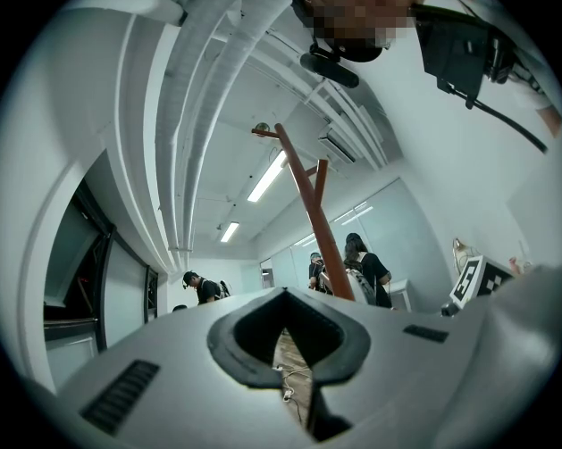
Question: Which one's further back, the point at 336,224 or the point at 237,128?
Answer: The point at 336,224

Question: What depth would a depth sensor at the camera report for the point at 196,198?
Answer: 2.62 meters

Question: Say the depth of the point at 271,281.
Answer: 4.51 meters

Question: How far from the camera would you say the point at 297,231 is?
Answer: 3.61 meters

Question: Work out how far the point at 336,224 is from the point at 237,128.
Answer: 2.69 meters

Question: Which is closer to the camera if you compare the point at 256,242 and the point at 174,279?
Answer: The point at 174,279

